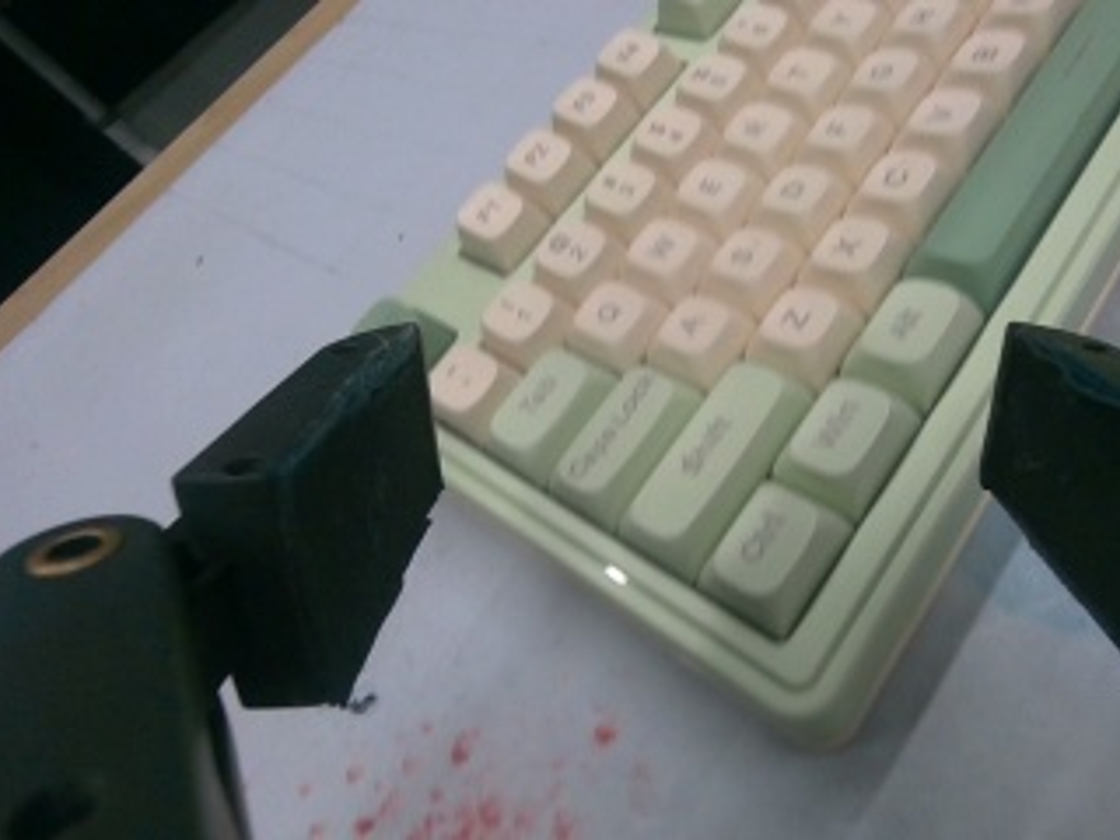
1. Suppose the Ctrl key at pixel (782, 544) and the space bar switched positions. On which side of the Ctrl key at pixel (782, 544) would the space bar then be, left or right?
left
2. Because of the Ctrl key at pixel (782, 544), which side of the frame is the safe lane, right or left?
left
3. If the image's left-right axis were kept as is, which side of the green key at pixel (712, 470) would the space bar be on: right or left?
right
